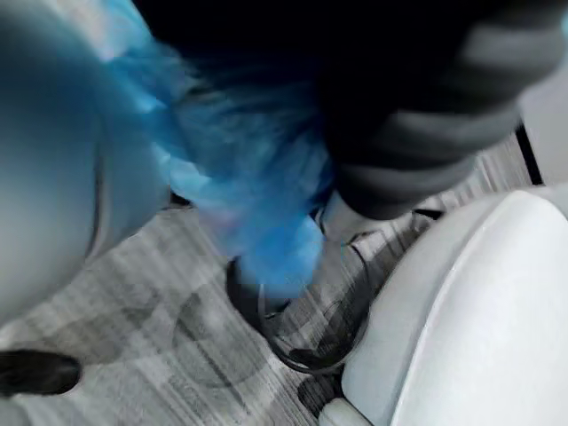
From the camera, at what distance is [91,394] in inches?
18.25

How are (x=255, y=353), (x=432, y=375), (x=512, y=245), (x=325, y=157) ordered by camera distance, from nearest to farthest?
(x=325, y=157), (x=432, y=375), (x=512, y=245), (x=255, y=353)

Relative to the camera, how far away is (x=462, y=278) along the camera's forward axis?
45.1 cm

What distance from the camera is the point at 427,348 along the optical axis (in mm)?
402

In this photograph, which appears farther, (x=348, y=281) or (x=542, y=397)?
(x=348, y=281)

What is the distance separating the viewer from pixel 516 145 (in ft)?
4.275

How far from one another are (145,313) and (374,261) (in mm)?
597

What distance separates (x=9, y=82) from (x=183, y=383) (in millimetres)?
570

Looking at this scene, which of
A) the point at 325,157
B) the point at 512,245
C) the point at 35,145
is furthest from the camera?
the point at 512,245

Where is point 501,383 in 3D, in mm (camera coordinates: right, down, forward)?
(298, 233, 377)

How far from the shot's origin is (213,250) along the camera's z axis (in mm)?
573

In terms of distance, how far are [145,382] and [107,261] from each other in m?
0.238

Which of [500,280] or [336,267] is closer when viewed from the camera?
[500,280]

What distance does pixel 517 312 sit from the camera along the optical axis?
42.1 centimetres

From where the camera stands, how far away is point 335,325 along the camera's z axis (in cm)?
70.1

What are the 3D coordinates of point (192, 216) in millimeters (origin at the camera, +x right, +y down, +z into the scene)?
(-206, -8, 556)

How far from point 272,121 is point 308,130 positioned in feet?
0.036

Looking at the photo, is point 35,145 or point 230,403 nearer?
point 35,145

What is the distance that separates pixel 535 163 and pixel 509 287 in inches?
49.05

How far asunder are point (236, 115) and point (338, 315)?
0.701 m

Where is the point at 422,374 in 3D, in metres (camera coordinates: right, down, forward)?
(0.189, 0.224, 0.387)

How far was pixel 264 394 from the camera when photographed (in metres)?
0.600

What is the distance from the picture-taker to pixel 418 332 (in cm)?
42.5
